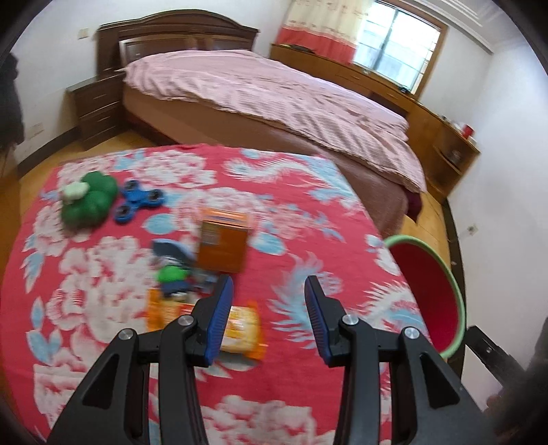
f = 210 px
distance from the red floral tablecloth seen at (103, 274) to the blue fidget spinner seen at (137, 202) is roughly 9.9 cm
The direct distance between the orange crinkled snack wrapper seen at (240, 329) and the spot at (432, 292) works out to 43.0 cm.
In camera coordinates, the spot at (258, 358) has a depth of 14.8 cm.
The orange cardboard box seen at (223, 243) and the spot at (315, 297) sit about 9.3 cm from each other.
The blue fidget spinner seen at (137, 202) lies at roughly 22.1 cm from the camera.
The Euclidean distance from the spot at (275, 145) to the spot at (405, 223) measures 117.1 cm.
